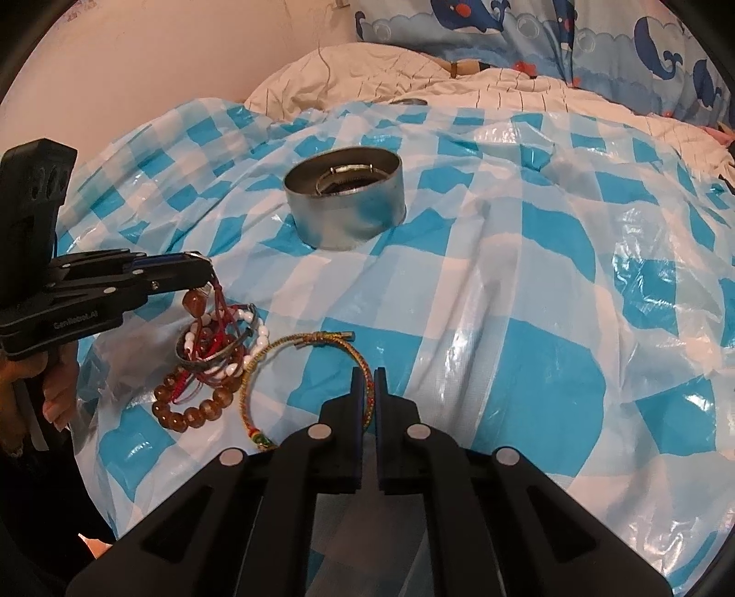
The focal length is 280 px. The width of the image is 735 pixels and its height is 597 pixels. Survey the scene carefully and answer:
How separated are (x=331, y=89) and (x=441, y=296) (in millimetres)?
832

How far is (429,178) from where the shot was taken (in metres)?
0.26

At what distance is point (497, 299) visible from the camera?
0.11 m

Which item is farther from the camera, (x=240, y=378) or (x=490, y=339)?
(x=240, y=378)

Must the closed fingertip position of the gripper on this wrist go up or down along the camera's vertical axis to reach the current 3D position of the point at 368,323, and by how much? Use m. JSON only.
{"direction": "up", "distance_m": 0.028}

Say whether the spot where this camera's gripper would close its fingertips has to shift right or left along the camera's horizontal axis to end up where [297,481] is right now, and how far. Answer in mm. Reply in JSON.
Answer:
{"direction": "left", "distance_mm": 19}

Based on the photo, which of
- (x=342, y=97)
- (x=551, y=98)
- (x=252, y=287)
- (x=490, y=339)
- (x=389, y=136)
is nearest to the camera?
(x=490, y=339)

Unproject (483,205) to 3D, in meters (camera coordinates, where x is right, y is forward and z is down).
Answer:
(0.083, 0.183, -0.074)

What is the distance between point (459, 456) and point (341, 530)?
0.06m

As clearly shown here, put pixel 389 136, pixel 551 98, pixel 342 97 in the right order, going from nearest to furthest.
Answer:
pixel 389 136, pixel 551 98, pixel 342 97

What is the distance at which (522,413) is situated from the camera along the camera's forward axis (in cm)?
8.3

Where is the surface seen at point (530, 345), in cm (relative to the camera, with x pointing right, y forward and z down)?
(6.2, 9.5, 1.4)

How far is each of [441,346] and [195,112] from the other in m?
0.56

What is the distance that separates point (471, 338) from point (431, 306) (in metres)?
0.03

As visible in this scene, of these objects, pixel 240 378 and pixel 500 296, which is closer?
pixel 500 296

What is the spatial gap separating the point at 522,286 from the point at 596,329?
52 millimetres

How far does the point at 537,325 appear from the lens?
3.91 inches

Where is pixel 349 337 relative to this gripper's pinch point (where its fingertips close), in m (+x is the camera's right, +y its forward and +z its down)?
(-0.011, 0.015, -0.021)

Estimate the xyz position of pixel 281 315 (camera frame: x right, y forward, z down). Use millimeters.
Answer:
(-56, 175, 4)

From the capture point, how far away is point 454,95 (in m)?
0.54

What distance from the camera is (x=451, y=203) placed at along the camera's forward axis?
213mm

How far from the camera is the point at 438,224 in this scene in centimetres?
18.8

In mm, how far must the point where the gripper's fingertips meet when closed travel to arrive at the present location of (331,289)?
74

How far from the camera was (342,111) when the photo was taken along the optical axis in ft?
1.38

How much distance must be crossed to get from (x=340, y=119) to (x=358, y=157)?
222 millimetres

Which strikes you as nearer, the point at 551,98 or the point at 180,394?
the point at 180,394

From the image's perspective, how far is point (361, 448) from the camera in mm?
76
